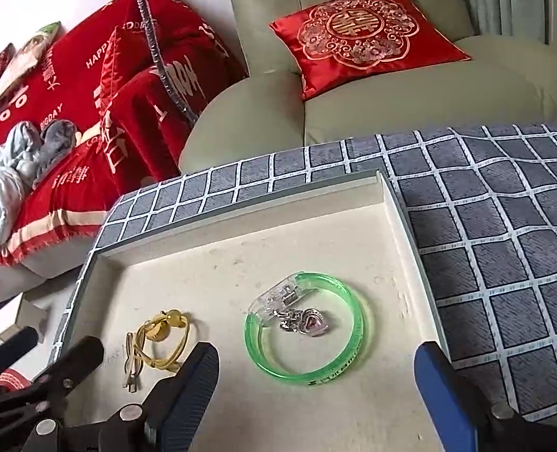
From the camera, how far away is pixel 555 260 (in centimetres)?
16.2

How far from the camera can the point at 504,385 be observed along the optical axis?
129 millimetres

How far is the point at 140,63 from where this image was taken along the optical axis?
867 mm

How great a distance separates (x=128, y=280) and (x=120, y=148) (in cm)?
57.7

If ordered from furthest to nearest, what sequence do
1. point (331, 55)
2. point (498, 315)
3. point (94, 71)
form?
1. point (94, 71)
2. point (331, 55)
3. point (498, 315)

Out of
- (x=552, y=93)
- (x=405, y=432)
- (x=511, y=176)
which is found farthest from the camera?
(x=552, y=93)

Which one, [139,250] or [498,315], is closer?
[498,315]

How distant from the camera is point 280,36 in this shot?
2.723 feet

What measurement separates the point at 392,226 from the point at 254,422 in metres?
0.167

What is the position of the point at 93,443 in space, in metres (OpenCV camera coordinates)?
(-0.053, 0.056, 0.062)

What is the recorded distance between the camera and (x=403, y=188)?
0.845 feet

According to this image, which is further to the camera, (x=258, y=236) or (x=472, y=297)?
(x=258, y=236)

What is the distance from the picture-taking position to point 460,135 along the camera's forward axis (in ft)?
0.908

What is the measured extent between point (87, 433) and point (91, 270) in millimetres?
259

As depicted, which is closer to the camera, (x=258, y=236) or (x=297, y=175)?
(x=258, y=236)

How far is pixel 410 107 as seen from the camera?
0.516 meters

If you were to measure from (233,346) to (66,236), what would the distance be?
38.78 inches

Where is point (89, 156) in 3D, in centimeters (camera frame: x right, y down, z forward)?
(-63.3, -24.6, 92.9)

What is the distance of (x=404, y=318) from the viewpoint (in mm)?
180

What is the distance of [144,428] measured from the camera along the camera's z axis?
6.7cm

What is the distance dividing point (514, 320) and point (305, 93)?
669 mm

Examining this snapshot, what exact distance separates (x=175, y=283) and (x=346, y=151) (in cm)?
20.7

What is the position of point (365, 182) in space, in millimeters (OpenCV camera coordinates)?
(65, -34, 239)
